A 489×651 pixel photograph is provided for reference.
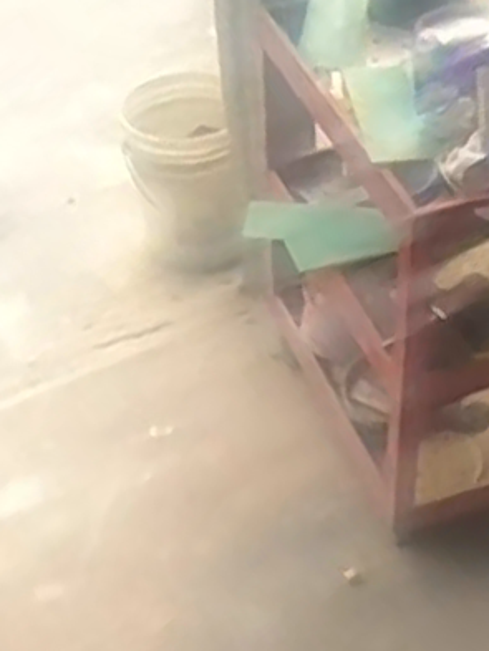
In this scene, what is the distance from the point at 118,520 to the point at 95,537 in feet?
0.17

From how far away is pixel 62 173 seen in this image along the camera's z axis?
262.6 centimetres

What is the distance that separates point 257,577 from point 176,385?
19.75 inches

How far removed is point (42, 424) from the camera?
2076 mm

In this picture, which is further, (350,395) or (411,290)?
(350,395)

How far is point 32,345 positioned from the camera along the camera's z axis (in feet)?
7.33

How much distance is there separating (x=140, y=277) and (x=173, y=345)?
0.23 meters

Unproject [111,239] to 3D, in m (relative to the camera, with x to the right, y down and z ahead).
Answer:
(-0.305, -0.196, 2.446)

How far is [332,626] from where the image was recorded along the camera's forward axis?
1663 millimetres

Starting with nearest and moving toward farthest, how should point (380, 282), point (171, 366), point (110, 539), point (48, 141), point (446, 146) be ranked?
point (446, 146), point (380, 282), point (110, 539), point (171, 366), point (48, 141)

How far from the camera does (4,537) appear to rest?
1.89 meters

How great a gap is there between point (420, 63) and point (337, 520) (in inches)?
30.25

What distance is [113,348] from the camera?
2.21 meters

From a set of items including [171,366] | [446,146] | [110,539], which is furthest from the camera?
[171,366]

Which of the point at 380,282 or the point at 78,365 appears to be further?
the point at 78,365

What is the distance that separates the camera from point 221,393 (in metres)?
2.07

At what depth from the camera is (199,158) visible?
220.4 cm

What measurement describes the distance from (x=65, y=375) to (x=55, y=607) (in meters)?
0.55

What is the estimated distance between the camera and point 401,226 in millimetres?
1381

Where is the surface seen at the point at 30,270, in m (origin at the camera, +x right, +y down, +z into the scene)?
(-0.484, -0.122, 2.408)

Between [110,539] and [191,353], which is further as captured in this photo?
[191,353]

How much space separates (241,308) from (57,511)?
0.61 m

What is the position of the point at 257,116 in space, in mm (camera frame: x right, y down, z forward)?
(24, -372, 1915)
